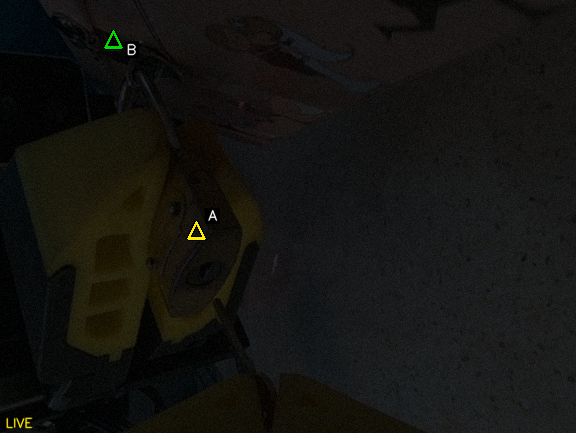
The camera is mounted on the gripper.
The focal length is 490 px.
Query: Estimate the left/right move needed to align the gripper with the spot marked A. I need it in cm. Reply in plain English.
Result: Looks like 1.5 cm left.
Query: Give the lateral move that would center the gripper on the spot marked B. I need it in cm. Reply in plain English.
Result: It comes to 4.1 cm left.
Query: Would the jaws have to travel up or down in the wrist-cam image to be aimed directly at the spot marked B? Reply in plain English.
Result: The gripper should go up.
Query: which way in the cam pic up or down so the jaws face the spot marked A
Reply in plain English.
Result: Up.
